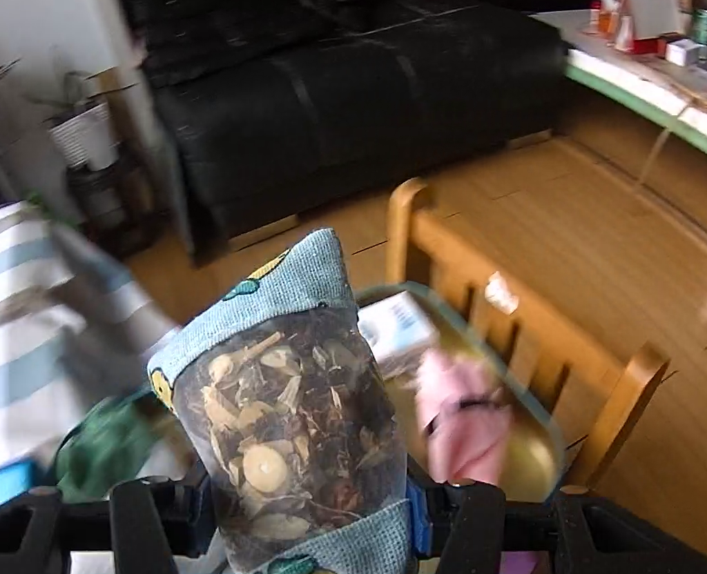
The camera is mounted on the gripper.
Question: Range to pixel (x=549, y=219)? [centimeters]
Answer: 107.1

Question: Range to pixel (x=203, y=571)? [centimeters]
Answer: 22.2

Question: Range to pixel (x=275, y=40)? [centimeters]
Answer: 105.8

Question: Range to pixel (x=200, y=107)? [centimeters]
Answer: 90.4

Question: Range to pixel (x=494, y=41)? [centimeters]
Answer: 106.5

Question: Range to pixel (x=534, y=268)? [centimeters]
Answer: 96.7

